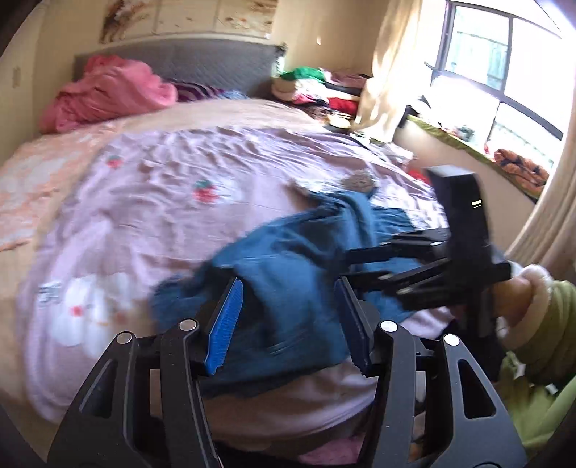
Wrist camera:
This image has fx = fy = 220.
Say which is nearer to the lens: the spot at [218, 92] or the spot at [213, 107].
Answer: spot at [213, 107]
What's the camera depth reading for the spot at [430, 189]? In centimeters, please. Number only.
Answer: 59.3
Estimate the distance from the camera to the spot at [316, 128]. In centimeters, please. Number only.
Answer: 103.3
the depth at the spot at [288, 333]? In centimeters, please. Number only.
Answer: 16.6
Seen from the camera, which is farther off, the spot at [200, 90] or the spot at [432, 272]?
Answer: spot at [200, 90]
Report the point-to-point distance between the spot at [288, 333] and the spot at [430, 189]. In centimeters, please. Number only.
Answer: 65.6
